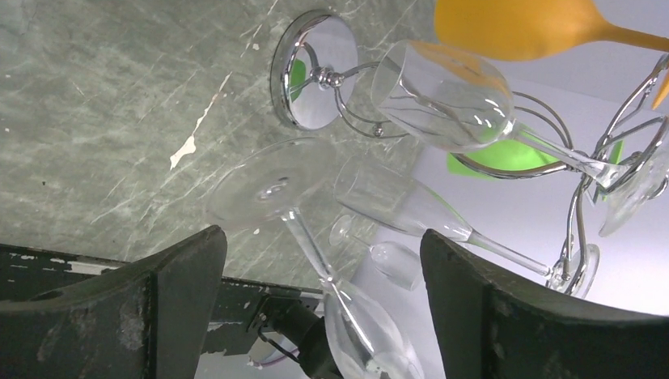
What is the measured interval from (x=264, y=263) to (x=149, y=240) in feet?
0.683

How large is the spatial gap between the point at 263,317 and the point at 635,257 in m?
0.747

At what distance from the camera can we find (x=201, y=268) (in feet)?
0.397

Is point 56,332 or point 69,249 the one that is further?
point 69,249

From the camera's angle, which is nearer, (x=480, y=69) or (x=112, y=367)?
(x=112, y=367)

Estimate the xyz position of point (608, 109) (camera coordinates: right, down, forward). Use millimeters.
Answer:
(639, -186, 801)

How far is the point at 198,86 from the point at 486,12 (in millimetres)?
256

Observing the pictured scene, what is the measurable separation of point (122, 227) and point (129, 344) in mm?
292

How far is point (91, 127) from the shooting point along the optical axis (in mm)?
273

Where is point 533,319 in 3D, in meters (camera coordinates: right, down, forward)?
(0.036, 0.024, 0.063)

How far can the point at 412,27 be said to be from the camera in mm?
597

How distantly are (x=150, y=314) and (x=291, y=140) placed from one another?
39.2cm

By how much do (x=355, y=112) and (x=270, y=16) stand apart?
235mm

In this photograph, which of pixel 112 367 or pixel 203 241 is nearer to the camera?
pixel 112 367

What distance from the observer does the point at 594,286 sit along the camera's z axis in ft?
2.338

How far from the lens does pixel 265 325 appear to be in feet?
1.944

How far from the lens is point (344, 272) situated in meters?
0.804

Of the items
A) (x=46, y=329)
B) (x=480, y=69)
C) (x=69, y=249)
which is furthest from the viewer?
(x=69, y=249)

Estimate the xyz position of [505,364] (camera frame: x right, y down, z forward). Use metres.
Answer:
(0.036, 0.037, 0.073)

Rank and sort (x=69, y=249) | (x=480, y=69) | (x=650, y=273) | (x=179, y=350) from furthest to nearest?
1. (x=650, y=273)
2. (x=69, y=249)
3. (x=480, y=69)
4. (x=179, y=350)

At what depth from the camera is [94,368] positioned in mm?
68

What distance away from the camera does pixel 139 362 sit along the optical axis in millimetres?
83

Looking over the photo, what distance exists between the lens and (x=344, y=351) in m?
0.273
